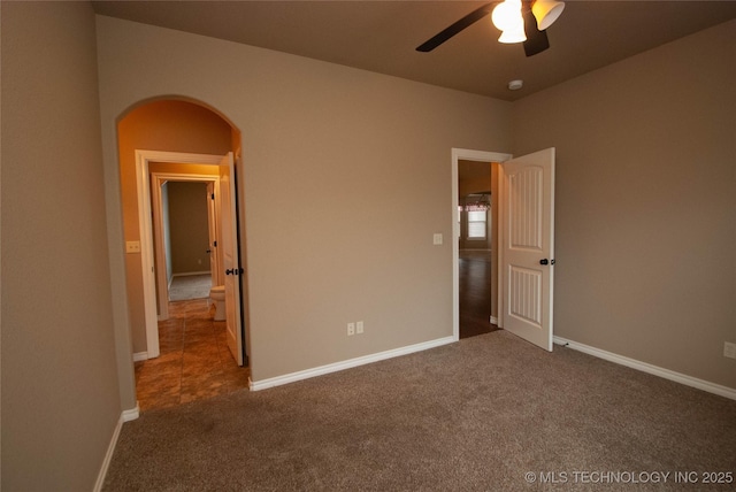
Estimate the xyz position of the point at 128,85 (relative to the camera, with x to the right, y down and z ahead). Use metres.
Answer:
(-1.62, -1.09, 2.18)

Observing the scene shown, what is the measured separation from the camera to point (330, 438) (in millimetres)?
2025

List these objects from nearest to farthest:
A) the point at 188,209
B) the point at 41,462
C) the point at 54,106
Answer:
the point at 41,462
the point at 54,106
the point at 188,209

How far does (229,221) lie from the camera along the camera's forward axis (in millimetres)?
3025

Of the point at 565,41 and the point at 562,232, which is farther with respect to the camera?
the point at 562,232

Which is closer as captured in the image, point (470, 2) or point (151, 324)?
point (470, 2)

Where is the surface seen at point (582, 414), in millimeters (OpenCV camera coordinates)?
(1471, 1156, 2211)

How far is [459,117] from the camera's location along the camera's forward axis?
349 centimetres

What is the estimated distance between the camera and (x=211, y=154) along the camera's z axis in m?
3.32

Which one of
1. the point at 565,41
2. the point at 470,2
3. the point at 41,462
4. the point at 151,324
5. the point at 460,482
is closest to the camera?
the point at 41,462

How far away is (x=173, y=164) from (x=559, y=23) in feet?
15.5

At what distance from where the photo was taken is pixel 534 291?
11.2 ft

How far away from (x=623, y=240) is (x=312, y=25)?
3.18 metres

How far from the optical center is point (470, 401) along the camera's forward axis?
2.40 metres

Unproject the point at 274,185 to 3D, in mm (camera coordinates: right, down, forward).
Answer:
(-761, -490, 2617)

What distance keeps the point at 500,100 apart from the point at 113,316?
4.23m

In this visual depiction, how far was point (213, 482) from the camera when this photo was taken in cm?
170

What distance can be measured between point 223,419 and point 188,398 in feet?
1.68

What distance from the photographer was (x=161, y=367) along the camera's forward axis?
3152 mm

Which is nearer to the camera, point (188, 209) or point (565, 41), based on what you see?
point (565, 41)

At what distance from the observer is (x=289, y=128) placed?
2660 millimetres

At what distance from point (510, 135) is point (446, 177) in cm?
113

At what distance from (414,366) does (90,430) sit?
231 centimetres
